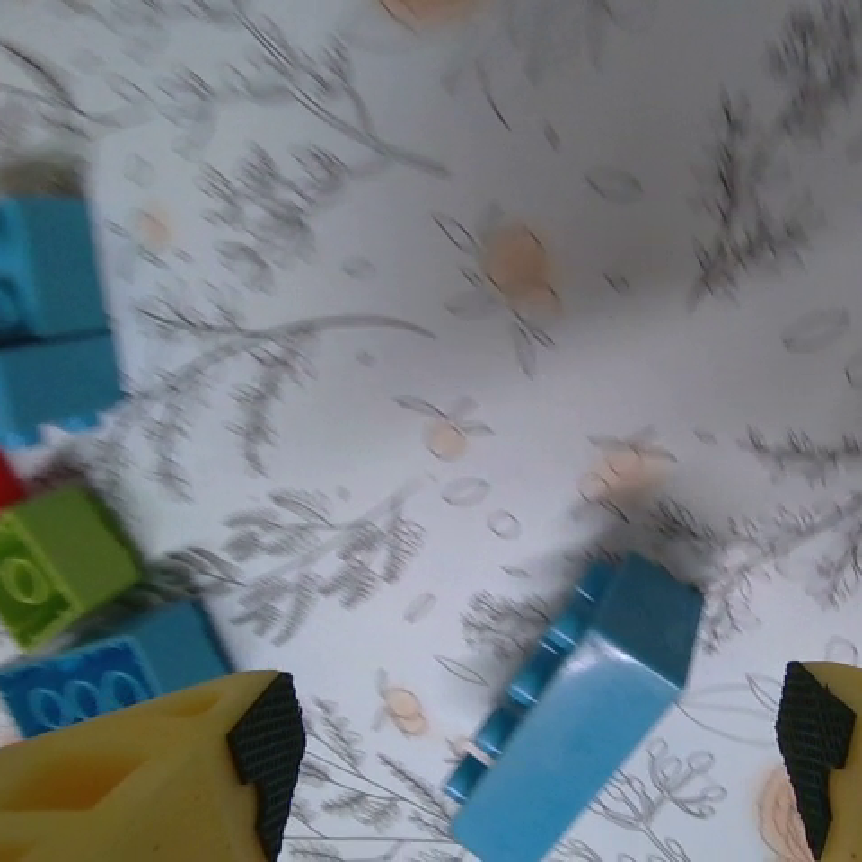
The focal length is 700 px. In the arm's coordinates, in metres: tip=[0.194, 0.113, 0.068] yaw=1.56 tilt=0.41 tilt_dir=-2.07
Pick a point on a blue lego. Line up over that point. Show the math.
Blue lego: pixel (607, 668)
Where the gripper would land: (625, 552)
Error right in the image: about 0.002 m
Error up in the image: about -0.012 m
Image right, in the arm's axes = (cos(yaw), sin(yaw)) = (cos(1.56), sin(1.56)) = (0.011, 1.000)
Image up, in the arm's axes = (-sin(yaw), cos(yaw)) = (-1.000, 0.011)
Move = error right * image right + error up * image up = 0.002 * (0.011, 1.000) + (-0.012) * (-1.000, 0.011) = (0.012, 0.002) m
New position = tip + move = (0.194, 0.113) + (0.012, 0.002) = (0.206, 0.115) m
Length of the move = sqrt(0.012^2 + 0.002^2) = 0.012 m
Lined up before the move (within 0.02 m)? 0.012 < 0.02, so yes
